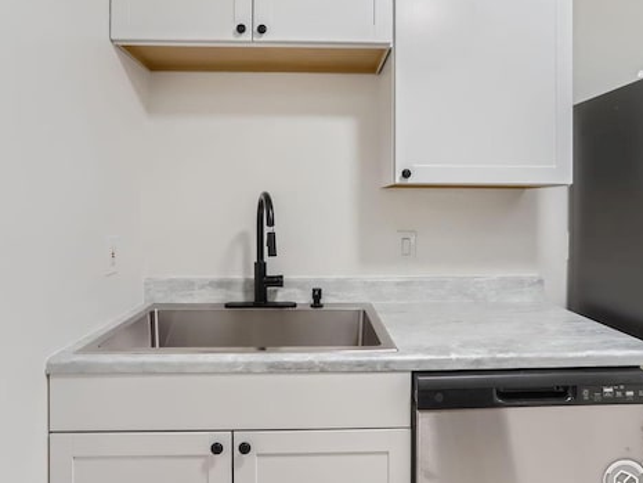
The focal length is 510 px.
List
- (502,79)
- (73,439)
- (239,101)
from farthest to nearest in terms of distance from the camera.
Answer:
1. (239,101)
2. (502,79)
3. (73,439)

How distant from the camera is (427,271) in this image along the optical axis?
6.61 ft

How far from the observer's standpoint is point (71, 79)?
1.35 meters

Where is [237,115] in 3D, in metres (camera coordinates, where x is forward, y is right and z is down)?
(1.97, -0.32, -0.48)

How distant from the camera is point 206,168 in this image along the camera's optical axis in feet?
6.48

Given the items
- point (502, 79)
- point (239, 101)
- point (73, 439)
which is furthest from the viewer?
point (239, 101)

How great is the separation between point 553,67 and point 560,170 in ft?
1.11

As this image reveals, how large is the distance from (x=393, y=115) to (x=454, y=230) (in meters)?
0.58

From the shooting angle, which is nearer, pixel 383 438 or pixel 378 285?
pixel 383 438

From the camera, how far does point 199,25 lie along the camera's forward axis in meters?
1.63

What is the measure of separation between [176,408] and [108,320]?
484 millimetres

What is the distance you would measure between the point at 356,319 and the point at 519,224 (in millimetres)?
760

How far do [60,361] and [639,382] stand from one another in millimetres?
1430

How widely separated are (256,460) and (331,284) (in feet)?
2.69

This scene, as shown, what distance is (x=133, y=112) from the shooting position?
181 cm

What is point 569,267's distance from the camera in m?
2.02

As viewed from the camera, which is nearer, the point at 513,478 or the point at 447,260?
the point at 513,478

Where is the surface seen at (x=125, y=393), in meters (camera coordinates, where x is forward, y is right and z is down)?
(1.28, -0.49, 0.38)

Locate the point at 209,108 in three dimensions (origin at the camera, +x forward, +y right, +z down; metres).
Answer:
(1.97, -0.43, -0.51)

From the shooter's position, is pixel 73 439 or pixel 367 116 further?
pixel 367 116

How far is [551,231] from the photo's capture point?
2.03 meters

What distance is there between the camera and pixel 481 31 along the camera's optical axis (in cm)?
164

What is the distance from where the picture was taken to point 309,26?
164 cm
